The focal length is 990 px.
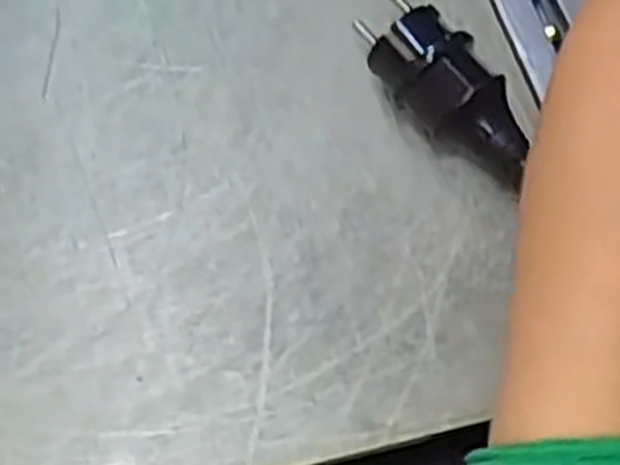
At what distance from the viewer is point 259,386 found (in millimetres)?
368

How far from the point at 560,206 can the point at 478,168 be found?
8.9cm

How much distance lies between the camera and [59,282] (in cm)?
38.5

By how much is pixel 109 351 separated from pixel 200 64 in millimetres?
134

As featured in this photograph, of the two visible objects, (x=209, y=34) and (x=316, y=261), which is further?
(x=209, y=34)

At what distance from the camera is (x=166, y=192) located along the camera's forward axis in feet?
1.31

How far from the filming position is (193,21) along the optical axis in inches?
17.06

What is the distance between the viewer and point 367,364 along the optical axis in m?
0.37

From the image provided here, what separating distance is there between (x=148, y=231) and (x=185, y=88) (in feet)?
0.23

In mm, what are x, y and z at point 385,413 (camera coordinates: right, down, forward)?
(26, 65, 364)

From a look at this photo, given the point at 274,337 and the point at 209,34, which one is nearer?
the point at 274,337

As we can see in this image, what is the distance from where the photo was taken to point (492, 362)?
370mm

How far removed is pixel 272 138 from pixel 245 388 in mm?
106

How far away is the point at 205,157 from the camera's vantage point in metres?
0.41

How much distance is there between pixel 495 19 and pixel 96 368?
0.23 m

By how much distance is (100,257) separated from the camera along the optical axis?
1.272 feet

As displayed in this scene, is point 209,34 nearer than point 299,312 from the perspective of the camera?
No

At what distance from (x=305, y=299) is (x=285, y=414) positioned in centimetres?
4.5

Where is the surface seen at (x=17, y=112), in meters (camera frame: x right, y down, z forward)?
(-0.126, -0.052, 0.415)

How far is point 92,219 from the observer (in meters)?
0.39

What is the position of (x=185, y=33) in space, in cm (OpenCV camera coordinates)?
(-5.5, -8.8, 43.0)
